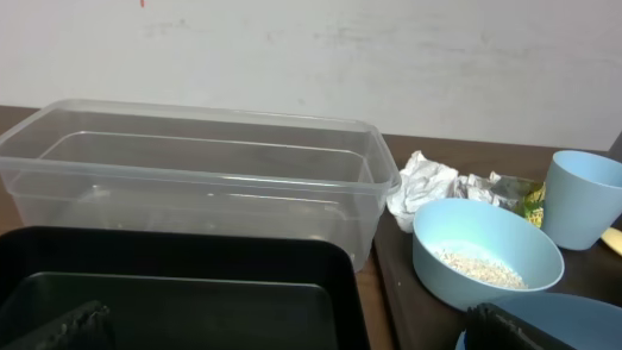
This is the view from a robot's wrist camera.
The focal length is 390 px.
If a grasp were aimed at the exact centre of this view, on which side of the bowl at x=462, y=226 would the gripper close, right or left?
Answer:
left
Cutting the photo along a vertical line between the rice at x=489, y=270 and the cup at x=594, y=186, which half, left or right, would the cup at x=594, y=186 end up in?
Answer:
right
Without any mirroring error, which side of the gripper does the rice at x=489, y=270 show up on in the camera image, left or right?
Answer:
right
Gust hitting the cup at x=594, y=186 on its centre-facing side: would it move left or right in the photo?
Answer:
right
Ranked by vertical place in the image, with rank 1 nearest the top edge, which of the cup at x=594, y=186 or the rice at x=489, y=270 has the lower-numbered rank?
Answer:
the cup
